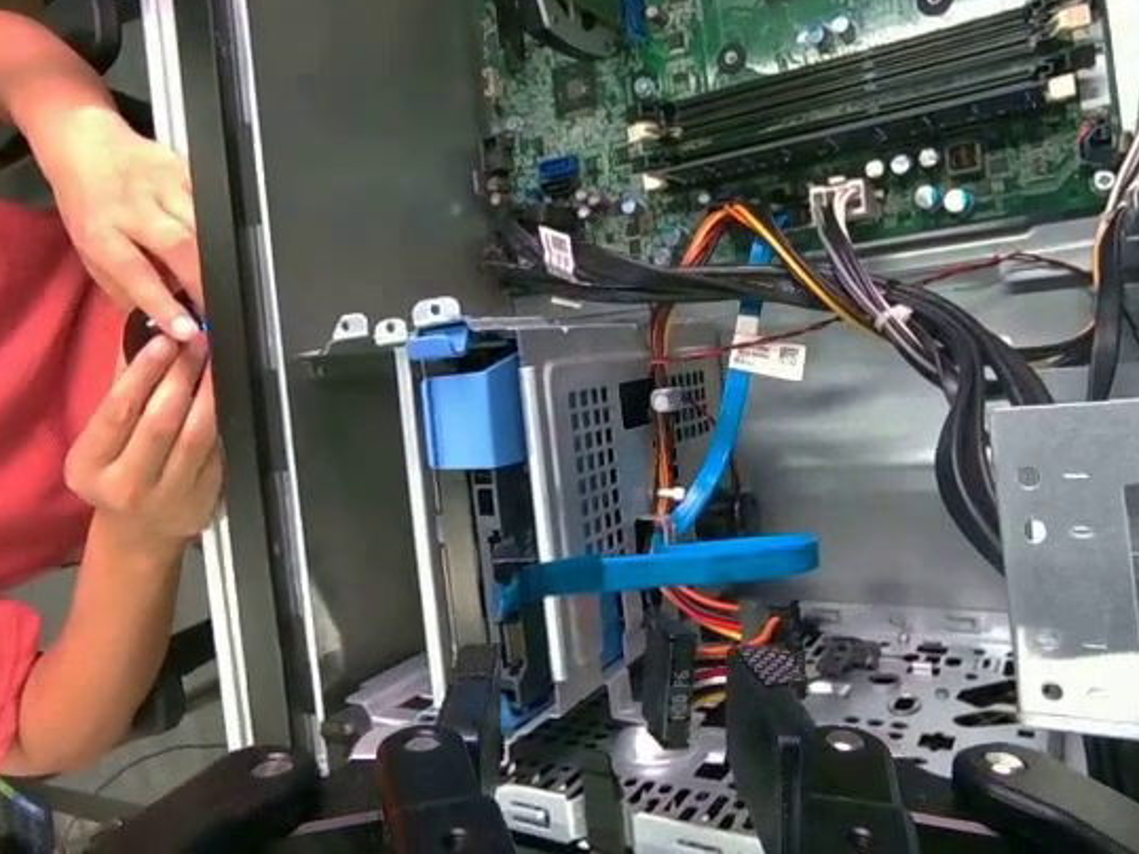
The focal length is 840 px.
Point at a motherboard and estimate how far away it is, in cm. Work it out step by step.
Pixel: (776, 24)
Endpoints: (484, 50), (1102, 50)
Size in the image = 1102 - 484 = 618 px
Physical size ≈ 25.0 cm
Distance from the camera = focal length · physical size / size in the image = 840 · 25.0 / 618 = 34.0 cm
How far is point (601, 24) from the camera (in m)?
0.330
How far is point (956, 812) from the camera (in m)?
0.104
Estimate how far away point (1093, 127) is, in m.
0.259
